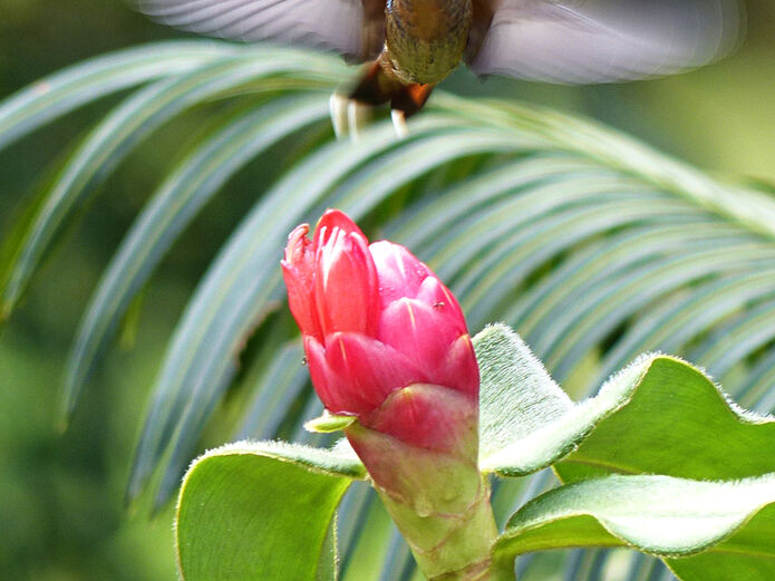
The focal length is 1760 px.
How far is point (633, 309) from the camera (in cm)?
60.2
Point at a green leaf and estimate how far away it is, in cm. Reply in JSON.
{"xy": [617, 420], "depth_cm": 40.3}
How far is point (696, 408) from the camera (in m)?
0.40
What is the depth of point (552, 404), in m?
0.42
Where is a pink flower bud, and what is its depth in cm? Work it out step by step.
Position in the image: (383, 344)
Edge pixels: (318, 223), (467, 464)
Size in pixels = √((467 − 318)² + (464 − 223)²) = 283 px
True size ≈ 6.3 cm
Distance = focal length × true size / size in pixels = 1760 × 6.3 / 283 = 39.2 cm
